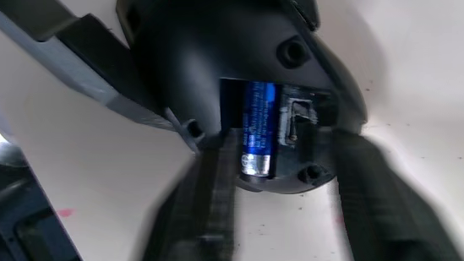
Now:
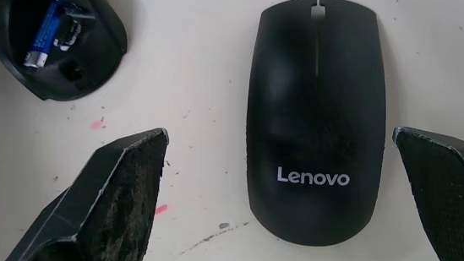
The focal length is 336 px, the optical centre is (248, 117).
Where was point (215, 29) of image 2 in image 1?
out of view
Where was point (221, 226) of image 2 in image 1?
out of view
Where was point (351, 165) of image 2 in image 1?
out of view
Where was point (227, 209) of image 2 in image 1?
out of view
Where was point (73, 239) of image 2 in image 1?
on the gripper
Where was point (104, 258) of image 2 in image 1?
on the gripper
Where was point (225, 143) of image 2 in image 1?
out of view
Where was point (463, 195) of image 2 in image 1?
on the gripper
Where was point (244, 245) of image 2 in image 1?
out of view
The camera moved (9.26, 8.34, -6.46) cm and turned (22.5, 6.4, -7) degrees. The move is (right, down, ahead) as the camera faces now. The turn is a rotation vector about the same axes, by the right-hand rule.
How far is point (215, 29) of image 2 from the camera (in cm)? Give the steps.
Match in image 1: out of view, so can't triangulate
Depth ≈ 17.5 cm
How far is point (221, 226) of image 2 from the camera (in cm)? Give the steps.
Match in image 1: out of view, so can't triangulate
Depth ≈ 14.5 cm
